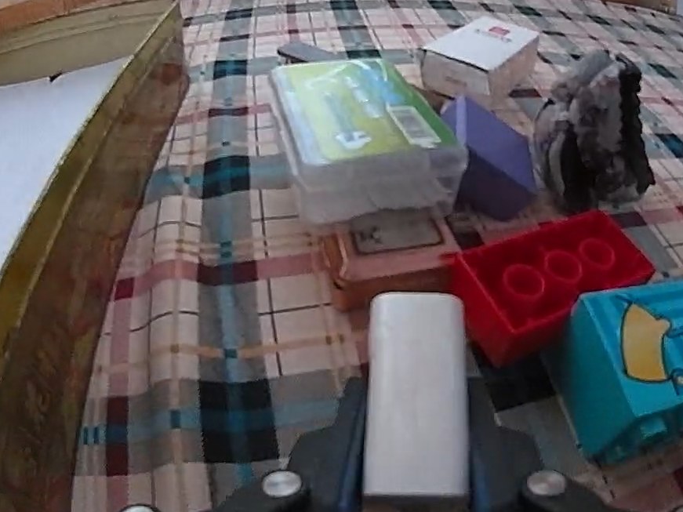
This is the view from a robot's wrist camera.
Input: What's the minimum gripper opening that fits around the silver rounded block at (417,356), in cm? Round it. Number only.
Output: 2
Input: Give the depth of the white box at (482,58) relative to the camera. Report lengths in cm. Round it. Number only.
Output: 23
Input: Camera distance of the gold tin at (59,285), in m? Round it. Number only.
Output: 0.11
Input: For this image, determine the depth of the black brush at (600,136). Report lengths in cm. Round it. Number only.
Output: 17
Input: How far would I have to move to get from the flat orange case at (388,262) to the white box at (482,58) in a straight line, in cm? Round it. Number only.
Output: 15
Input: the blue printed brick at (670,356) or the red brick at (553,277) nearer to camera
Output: blue printed brick
